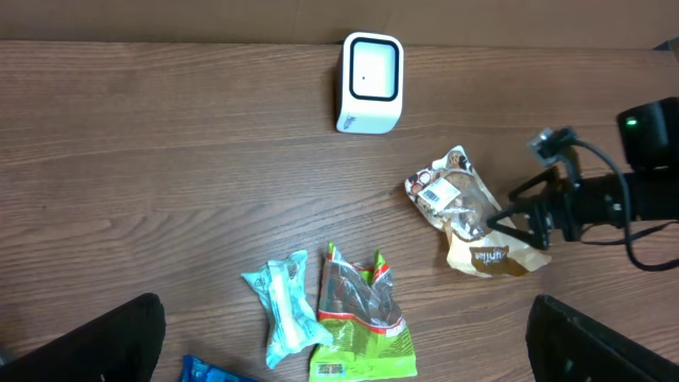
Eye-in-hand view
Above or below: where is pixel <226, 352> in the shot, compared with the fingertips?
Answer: below
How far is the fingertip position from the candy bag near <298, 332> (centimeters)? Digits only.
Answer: 33.7
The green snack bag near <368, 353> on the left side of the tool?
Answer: no
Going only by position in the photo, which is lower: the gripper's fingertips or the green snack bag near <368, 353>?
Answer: the green snack bag near <368, 353>
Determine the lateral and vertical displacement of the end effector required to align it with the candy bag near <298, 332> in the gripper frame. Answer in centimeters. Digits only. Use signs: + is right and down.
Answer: (-5.0, 25.3)
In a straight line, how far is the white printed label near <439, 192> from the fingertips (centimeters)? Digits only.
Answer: 43.1
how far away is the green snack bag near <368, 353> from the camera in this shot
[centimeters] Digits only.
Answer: 42.8
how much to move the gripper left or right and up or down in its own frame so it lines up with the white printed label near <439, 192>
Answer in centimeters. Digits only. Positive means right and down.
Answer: (14.2, 14.9)
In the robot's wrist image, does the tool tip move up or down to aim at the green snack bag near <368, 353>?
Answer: down
